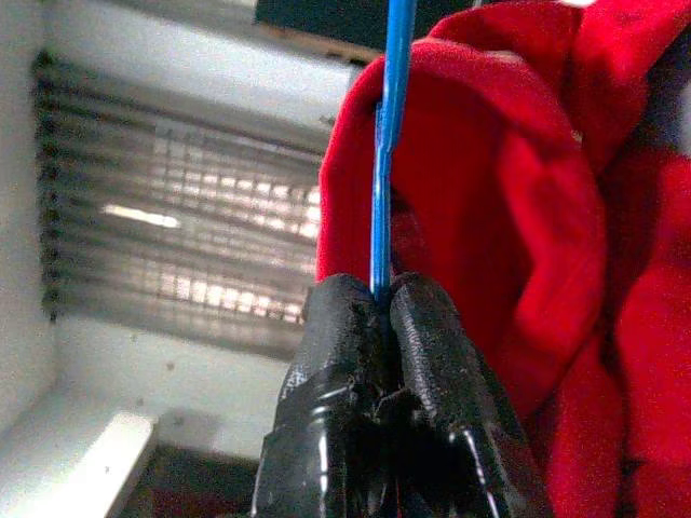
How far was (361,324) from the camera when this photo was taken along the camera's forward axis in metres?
0.071

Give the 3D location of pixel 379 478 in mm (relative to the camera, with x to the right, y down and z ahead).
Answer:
(5, 30, 58)

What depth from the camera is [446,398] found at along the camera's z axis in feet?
0.196

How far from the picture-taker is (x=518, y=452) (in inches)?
2.18

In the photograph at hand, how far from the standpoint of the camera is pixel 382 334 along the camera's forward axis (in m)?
0.074

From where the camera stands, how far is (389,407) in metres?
0.061

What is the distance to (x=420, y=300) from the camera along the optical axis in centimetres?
7.7

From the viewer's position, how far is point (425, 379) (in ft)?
0.205

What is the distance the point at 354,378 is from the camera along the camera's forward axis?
61mm

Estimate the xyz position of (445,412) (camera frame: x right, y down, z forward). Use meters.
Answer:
(0.013, 0.022, 0.058)

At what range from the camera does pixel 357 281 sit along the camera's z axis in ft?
0.280

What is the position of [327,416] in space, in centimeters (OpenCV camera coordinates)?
(-0.2, 2.1, 5.6)
